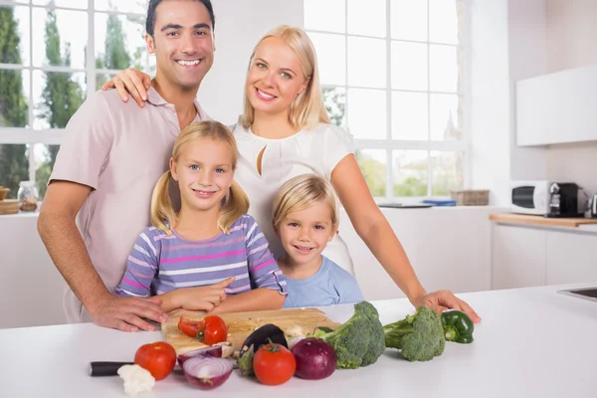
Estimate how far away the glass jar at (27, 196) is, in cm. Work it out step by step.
Edge pixels: (27, 180), (27, 211)
True span ≈ 20.1 cm
Apparent span = 211 - 180 = 31 px
Focal length ≈ 580 px
Depth = focal length · true span / apparent span = 580 · 20.1 / 31 = 376.1 cm
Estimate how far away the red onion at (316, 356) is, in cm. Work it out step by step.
Edge pixels: (293, 356), (337, 356)
True span ≈ 7.6 cm
Apparent span = 337 - 293 = 44 px
Depth = focal length · true span / apparent span = 580 · 7.6 / 44 = 100.2 cm
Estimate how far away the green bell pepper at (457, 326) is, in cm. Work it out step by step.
Edge pixels: (457, 310), (457, 342)
True span ≈ 7.2 cm
Apparent span = 342 - 310 = 32 px
Depth = focal length · true span / apparent span = 580 · 7.2 / 32 = 130.5 cm
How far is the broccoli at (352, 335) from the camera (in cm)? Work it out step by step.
Edge pixels: (313, 336), (367, 301)
True span ≈ 11.7 cm
Apparent span = √((367 - 313)² + (336 - 301)²) = 64 px
Depth = focal length · true span / apparent span = 580 · 11.7 / 64 = 106.0 cm
